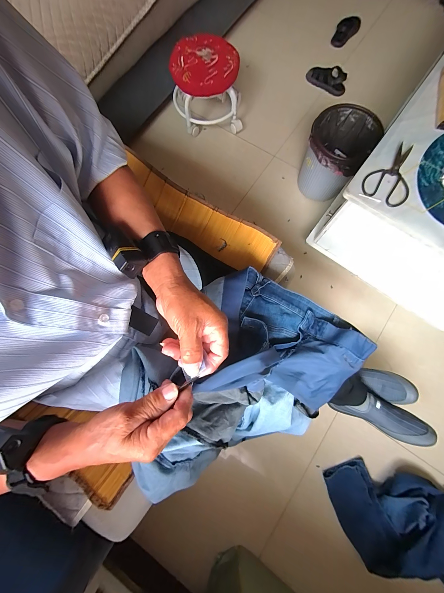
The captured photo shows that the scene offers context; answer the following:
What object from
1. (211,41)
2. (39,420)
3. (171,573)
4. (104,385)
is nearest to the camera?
(39,420)

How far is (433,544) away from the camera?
2.273ft

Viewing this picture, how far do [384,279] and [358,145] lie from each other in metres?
0.558

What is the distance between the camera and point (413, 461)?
80.9cm

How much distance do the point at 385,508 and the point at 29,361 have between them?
1117 mm

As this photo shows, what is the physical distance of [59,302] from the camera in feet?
0.782

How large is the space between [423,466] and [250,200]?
126.8 centimetres

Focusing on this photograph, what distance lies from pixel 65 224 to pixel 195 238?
1.233 ft

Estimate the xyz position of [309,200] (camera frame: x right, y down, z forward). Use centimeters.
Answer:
(40.7, -44.6, 103.1)

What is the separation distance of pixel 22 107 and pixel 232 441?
92.5 cm

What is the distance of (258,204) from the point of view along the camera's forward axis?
3.494ft

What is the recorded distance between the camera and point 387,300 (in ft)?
2.802

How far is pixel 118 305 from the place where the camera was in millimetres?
302

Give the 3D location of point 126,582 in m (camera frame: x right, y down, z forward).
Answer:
(-0.286, 0.860, 0.664)

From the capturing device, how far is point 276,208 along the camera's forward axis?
1.045m

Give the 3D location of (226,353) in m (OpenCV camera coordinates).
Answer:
(0.006, 0.076, 0.294)

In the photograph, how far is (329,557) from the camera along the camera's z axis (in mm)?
823

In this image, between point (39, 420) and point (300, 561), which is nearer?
point (39, 420)

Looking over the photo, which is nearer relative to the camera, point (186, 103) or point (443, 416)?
point (443, 416)

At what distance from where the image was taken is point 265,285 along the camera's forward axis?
483 mm

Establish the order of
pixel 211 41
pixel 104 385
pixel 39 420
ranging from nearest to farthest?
pixel 39 420 < pixel 104 385 < pixel 211 41

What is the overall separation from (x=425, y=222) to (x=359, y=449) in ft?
2.659

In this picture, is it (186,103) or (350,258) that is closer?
(350,258)
